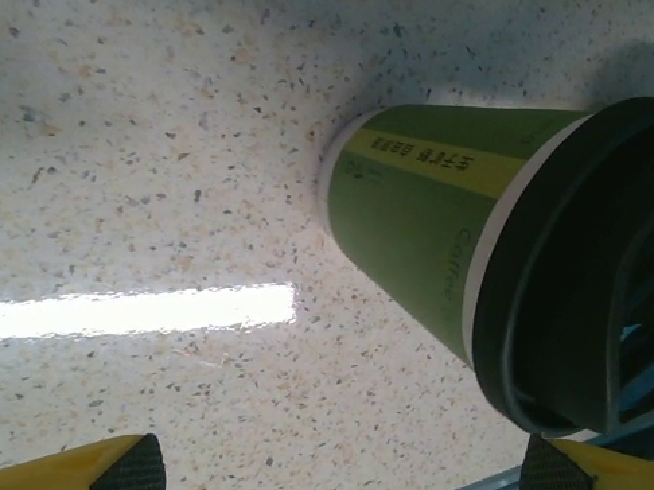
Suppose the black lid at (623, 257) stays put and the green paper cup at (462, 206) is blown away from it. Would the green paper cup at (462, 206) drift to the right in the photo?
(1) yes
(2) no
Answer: 2
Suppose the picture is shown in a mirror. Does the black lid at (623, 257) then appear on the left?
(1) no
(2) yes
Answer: 2
